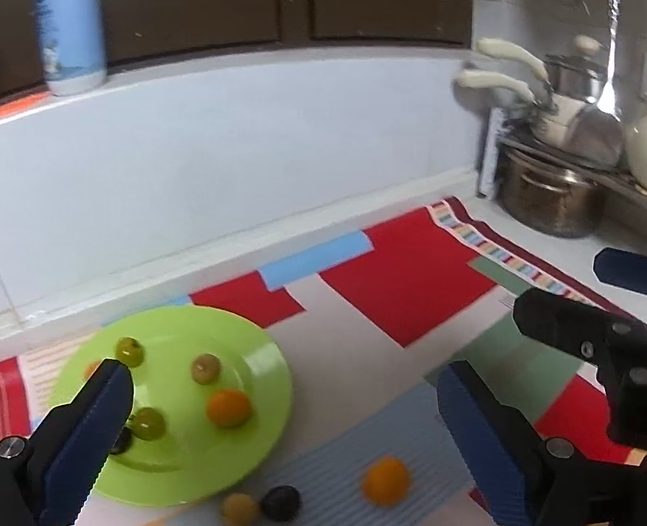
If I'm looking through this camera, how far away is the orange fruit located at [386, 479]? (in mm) About 243 mm.
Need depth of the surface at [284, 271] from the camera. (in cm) About 46.7 cm.
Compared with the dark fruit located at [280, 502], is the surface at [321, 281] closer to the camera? No.
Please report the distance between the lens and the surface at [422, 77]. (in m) Its depth is about 0.498 m.
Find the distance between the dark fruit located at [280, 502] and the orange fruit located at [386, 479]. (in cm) Straight line: 7.2 cm.
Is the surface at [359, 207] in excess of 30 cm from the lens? Yes.
